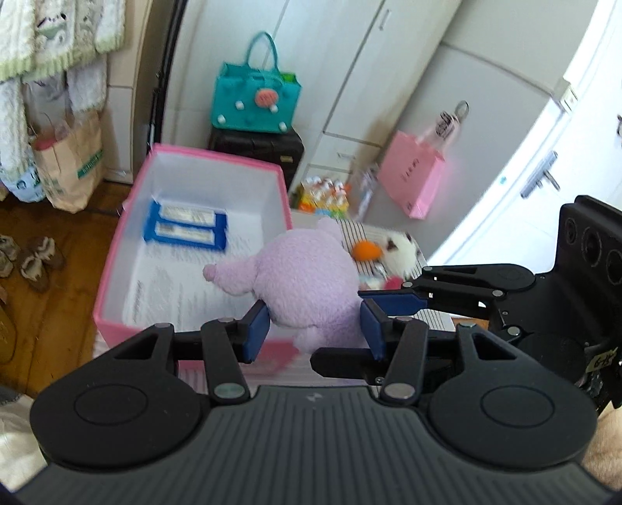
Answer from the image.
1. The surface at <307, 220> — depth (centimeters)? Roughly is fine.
53 cm.
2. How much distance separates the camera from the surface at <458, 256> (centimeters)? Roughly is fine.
102 cm.
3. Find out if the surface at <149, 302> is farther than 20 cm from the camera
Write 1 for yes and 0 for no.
1
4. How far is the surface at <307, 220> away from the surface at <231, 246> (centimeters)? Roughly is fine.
17 cm.
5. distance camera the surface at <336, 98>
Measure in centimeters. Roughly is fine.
111 cm.
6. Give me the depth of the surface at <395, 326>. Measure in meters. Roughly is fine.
0.11 m.
